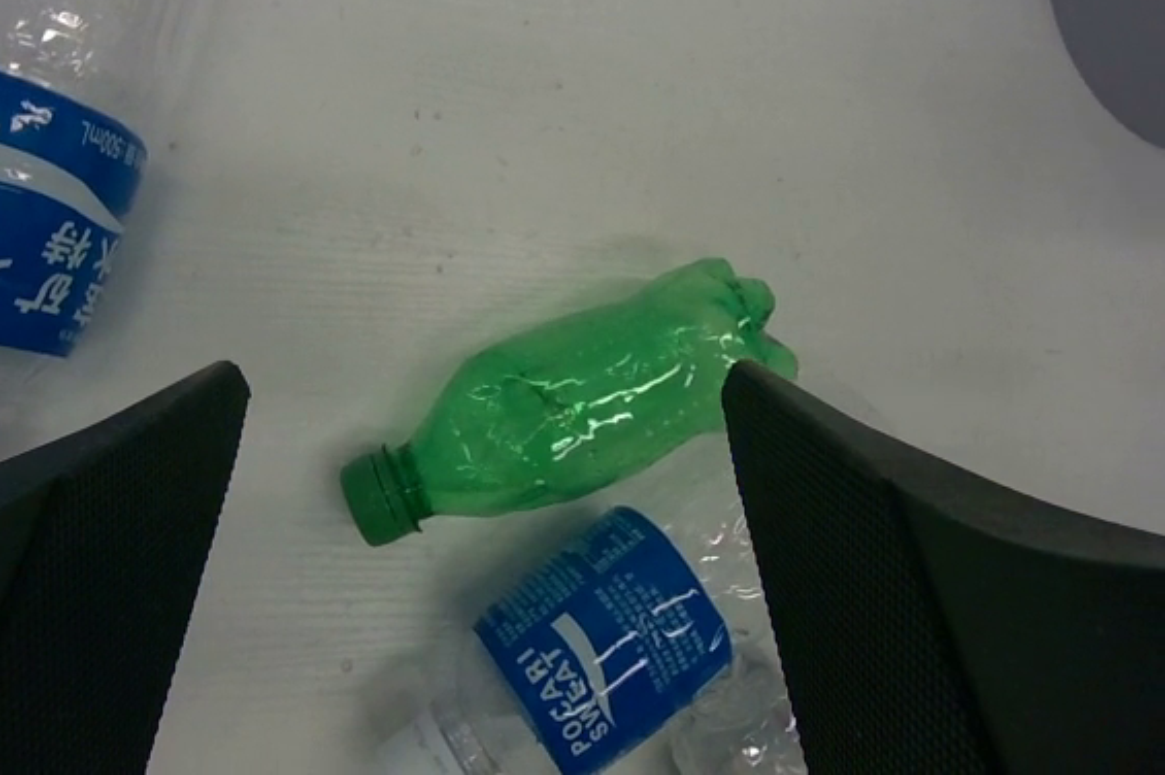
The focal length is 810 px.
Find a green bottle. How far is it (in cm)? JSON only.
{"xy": [572, 405], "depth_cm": 27.0}
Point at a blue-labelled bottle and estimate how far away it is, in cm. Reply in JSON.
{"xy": [3, 167], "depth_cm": 20.3}
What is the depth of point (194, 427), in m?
0.128
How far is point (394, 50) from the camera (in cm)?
30.3
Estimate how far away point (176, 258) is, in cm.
27.3
